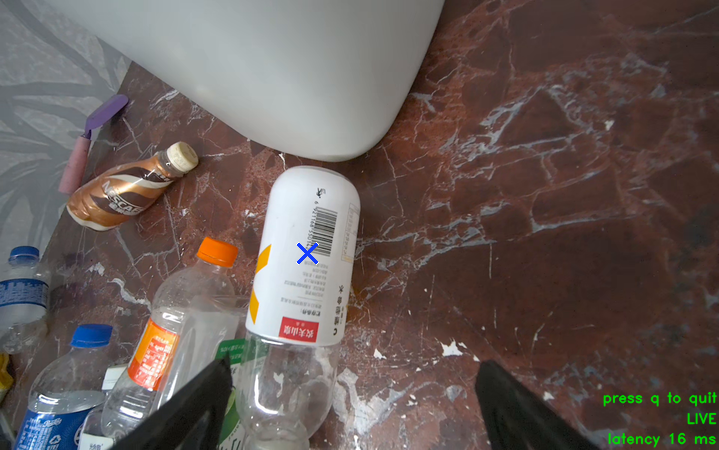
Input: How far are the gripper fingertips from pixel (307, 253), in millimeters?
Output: My estimate: 74 mm.
